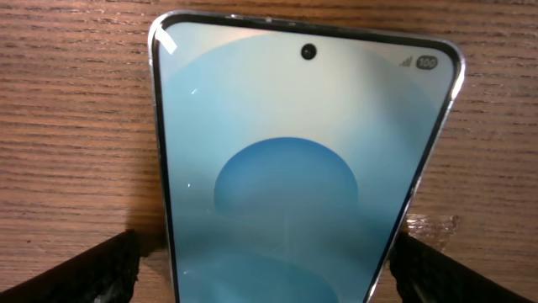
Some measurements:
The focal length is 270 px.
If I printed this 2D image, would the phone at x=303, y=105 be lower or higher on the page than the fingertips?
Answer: higher
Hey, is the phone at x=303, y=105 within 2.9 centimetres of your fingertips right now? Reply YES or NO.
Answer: NO
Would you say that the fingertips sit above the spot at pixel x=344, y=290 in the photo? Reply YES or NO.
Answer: YES
